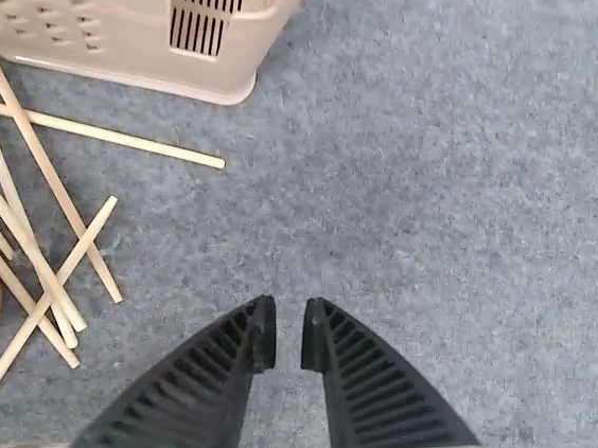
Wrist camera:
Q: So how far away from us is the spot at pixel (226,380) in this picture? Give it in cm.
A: 9.9 cm.
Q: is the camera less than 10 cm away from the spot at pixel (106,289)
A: No.
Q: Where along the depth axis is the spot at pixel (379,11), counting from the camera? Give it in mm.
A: 319 mm.
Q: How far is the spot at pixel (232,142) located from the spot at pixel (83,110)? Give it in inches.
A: 3.2 in.
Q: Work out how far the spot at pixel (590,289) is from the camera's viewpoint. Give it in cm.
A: 35.4 cm.
